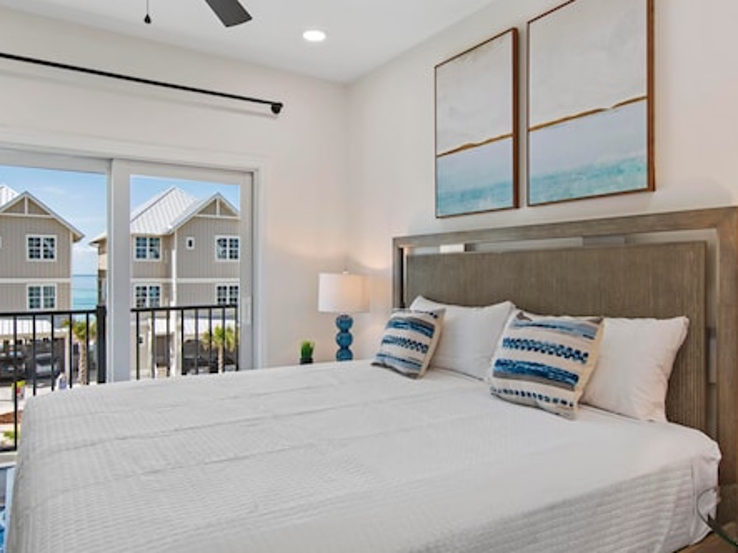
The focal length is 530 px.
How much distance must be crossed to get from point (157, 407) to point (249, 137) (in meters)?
2.27

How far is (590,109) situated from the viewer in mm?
2365

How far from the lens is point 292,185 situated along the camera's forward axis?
153 inches

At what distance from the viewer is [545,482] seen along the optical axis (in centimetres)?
136

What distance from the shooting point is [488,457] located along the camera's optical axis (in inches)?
57.6

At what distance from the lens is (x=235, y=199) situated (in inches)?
148

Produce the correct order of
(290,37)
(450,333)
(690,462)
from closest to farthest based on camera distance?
(690,462) → (450,333) → (290,37)

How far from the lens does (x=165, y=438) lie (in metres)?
1.60

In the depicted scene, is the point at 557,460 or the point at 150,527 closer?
the point at 150,527

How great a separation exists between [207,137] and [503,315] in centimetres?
230

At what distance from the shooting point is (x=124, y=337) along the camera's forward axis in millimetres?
3280

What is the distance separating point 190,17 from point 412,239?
1845 mm

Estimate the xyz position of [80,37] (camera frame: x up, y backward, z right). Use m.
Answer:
(1.43, -3.09, -1.72)

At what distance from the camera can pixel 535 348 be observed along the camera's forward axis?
2.03m

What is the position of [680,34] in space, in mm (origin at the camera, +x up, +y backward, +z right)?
(944, -2074, 1212)

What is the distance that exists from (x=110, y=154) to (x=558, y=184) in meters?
2.61

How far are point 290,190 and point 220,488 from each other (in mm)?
2889

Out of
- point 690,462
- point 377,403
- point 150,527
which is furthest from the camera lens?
point 377,403

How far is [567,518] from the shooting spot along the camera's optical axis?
1.30 metres

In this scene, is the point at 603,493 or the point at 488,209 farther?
the point at 488,209

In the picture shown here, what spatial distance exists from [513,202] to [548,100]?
515 millimetres

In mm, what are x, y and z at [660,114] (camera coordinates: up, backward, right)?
(654, -2143, 1172)

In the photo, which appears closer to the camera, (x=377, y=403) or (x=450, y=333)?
(x=377, y=403)
